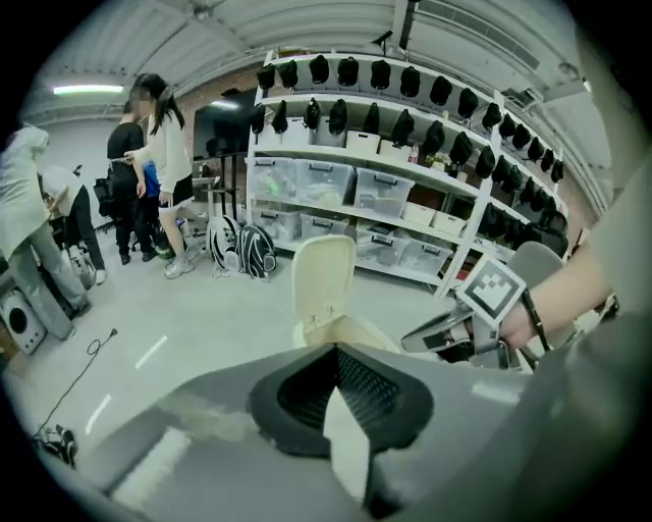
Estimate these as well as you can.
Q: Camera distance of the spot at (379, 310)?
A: I'd say 108.6 centimetres.
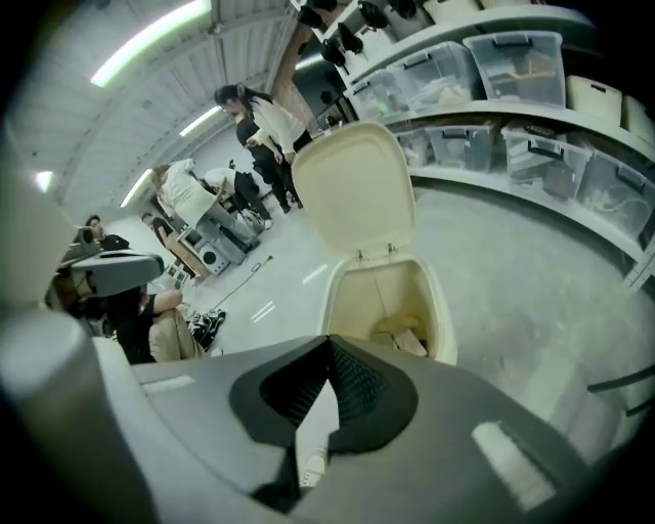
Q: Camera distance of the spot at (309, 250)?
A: I'd say 123.7 centimetres.
